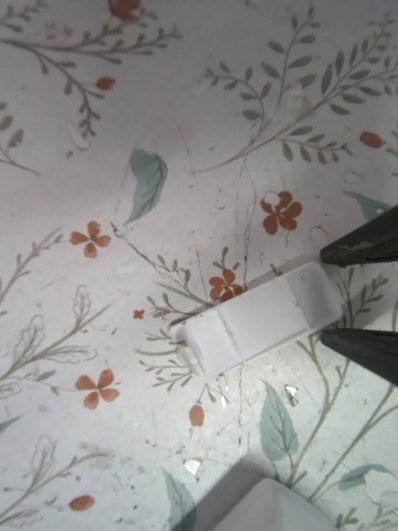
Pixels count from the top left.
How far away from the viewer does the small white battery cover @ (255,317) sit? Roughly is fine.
92 millimetres
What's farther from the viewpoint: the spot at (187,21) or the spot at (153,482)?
The spot at (187,21)
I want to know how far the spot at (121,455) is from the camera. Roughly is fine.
80 millimetres
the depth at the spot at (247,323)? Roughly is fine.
91 millimetres
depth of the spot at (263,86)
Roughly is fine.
105 millimetres
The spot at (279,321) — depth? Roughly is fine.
93 millimetres
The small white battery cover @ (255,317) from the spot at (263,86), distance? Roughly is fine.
91 millimetres
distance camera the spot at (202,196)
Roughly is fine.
96 millimetres
